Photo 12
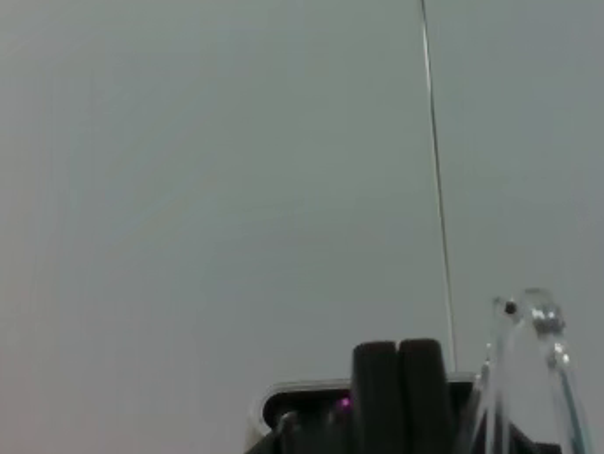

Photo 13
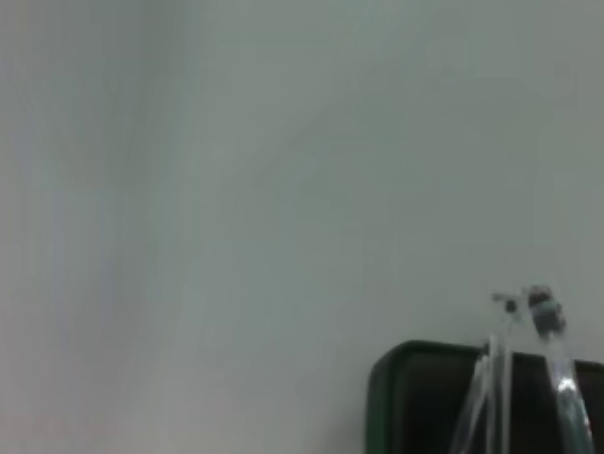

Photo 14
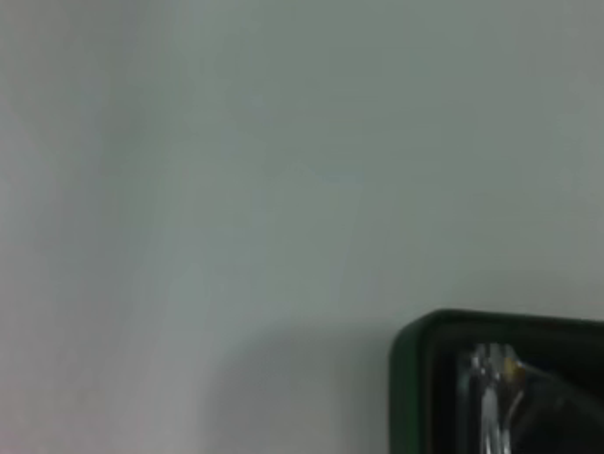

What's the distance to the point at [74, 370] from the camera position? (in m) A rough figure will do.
0.21 meters
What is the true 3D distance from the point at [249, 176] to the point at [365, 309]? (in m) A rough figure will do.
0.04 meters
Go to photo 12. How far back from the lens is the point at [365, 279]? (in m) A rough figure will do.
0.74 meters
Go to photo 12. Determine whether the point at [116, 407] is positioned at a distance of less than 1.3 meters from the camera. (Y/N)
Y
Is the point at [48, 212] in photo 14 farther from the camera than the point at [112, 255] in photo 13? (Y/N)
N
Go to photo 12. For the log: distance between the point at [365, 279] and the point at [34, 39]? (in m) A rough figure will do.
0.30 meters
